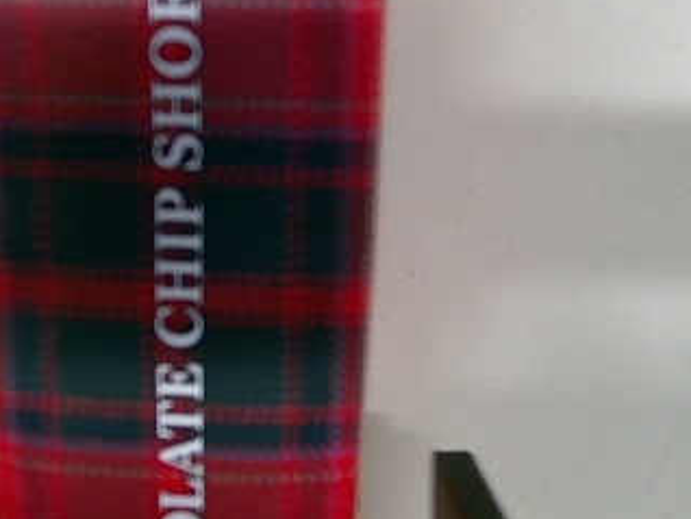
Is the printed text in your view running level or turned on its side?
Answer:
The text is turned on its side, reading from bottom to top.
Can you estimate how far the point near <650, 205> is from the red cookie box near <161, 205>? Measure in inches.
Answer:
~4.3 in
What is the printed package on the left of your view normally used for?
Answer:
It is normally used to hold and sell a packaged food, such as biscuits.
how far away is the point near <650, 205> from the camera in this shot
Measure in inches.
Answer:
~6.3 in
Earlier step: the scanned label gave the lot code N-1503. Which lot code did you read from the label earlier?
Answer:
Lot code N-1503
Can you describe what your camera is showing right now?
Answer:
A close, slightly blurry view shows a red and dark green tartan package with white lettering beside a plain off-white surface, with a small dark object at the bottom edge.
For the spot at pixel <668, 320> and the red cookie box near <161, 205>, which is farther from the camera?
Answer:
The spot at pixel <668, 320>
